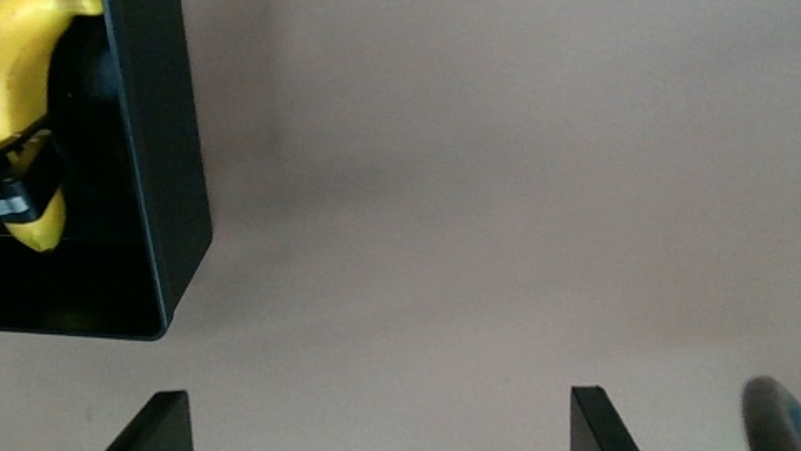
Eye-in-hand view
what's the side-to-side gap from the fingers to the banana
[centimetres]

left: 20.9

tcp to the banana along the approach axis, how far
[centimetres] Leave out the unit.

21.5

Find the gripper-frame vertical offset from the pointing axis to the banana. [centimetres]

up: 12.2

